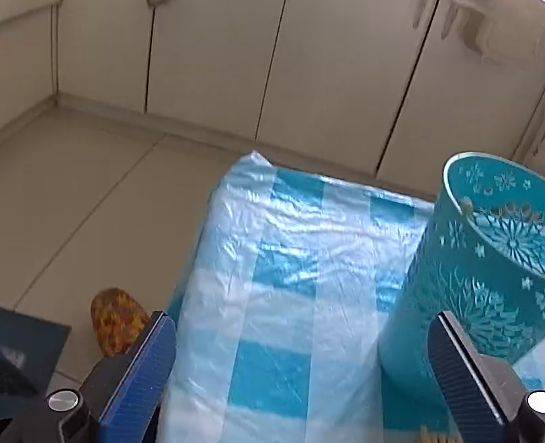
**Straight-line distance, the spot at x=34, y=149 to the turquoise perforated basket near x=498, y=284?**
The distance of the spot at x=34, y=149 from the turquoise perforated basket near x=498, y=284 is about 50in.

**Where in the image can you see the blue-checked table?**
x=303, y=298

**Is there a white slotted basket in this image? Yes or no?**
no

